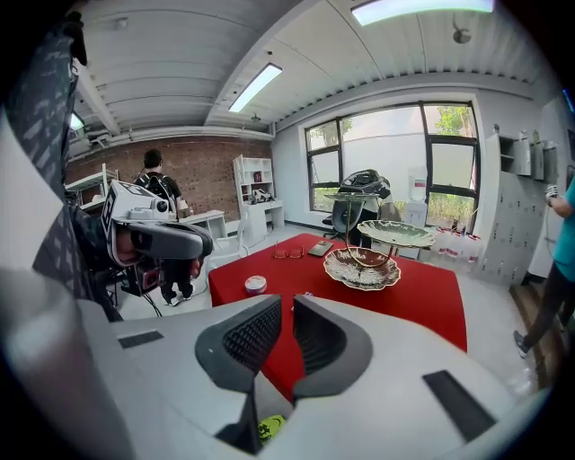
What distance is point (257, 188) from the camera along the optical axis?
12.108 ft

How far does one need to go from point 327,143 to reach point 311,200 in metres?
1.52

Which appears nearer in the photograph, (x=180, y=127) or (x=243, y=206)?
(x=180, y=127)

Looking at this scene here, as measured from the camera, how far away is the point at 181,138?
2.26m

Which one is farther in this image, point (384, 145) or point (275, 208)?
point (275, 208)

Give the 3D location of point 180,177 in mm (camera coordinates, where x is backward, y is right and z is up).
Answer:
(-2440, -2323, 1116)

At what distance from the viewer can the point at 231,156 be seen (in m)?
3.12

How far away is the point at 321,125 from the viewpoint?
9.134 ft

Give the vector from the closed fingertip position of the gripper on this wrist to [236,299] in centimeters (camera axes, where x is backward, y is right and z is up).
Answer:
(-26.8, -14.4, -16.5)

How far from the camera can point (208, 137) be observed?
2650 mm

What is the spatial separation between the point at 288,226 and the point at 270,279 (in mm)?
3347

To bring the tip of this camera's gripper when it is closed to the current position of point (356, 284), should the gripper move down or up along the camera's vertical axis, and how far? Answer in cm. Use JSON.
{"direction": "down", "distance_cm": 10.9}

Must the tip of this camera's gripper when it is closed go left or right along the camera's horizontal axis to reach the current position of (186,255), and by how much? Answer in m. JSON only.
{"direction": "left", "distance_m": 0.090}

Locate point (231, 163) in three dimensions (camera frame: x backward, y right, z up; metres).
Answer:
(-3.156, -1.401, 1.672)

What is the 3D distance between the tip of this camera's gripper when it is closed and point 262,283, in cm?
33.1

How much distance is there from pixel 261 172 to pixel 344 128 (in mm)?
2305

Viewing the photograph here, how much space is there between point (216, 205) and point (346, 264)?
3.35 m

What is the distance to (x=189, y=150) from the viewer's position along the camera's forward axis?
7.988 feet

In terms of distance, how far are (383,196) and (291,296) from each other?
1208 mm

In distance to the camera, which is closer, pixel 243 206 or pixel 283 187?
pixel 243 206

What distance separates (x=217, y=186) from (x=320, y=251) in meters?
3.25

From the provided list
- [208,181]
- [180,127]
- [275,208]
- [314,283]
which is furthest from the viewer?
[275,208]

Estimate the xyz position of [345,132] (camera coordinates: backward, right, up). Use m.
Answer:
(-2.483, 1.303, 2.103)

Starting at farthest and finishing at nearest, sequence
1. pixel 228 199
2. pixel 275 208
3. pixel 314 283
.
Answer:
pixel 275 208, pixel 228 199, pixel 314 283

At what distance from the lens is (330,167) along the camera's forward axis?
3.02 m

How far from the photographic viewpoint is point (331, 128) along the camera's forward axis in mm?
2675

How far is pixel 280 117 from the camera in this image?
293.0cm
